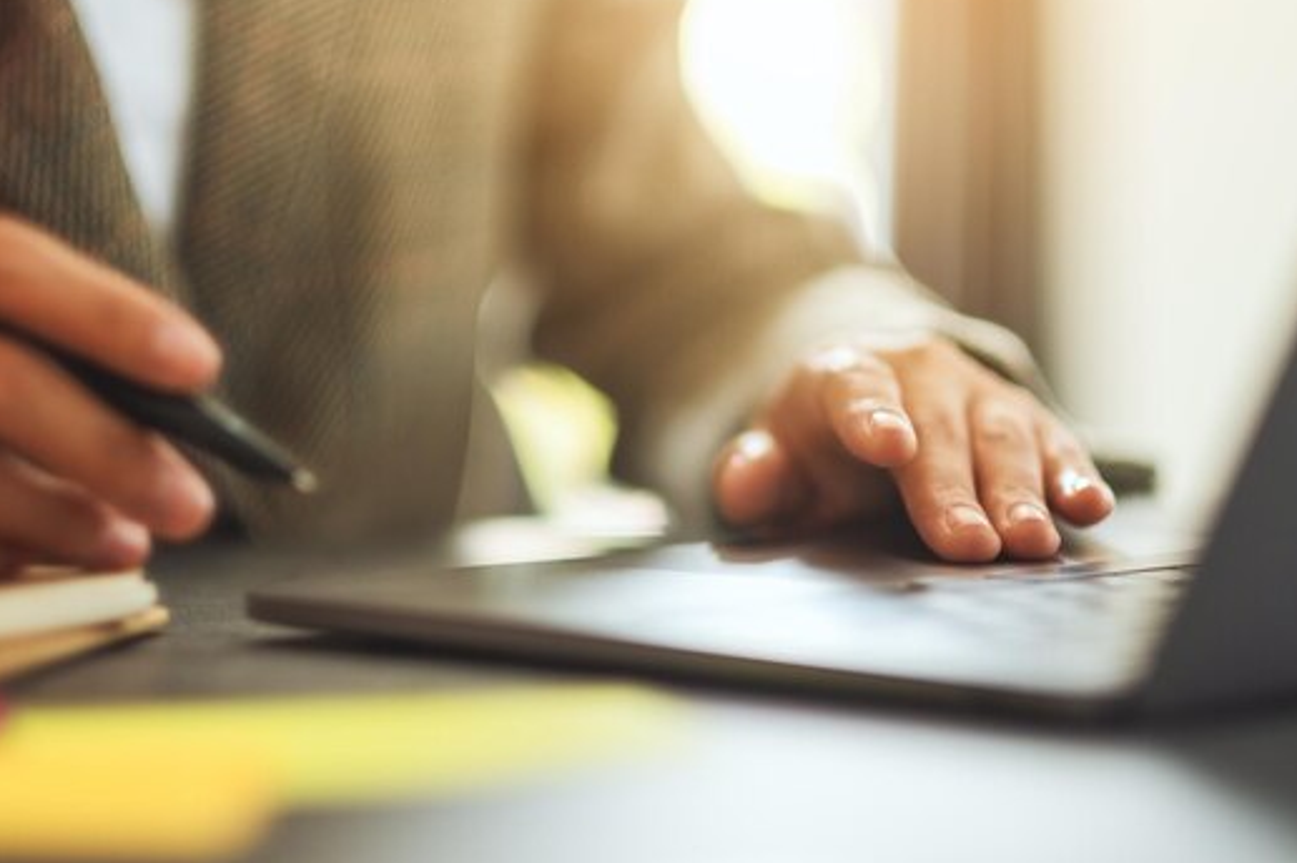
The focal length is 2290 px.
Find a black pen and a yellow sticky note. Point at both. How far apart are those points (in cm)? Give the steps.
Black pen: pixel (186, 420), depth ≈ 49.6 cm
Yellow sticky note: pixel (377, 736), depth ≈ 36.5 cm
Difference in the image plane ≈ 7.6 cm
Depth difference = 49.6 - 36.5 = 13.1 cm
Total distance = sqrt(difference in the image plane^2 + depth difference^2) = sqrt(7.6^2 + 13.1^2) = 15.1 cm
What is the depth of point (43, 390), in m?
0.522
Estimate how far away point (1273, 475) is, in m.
0.339
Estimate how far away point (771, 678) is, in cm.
38.5
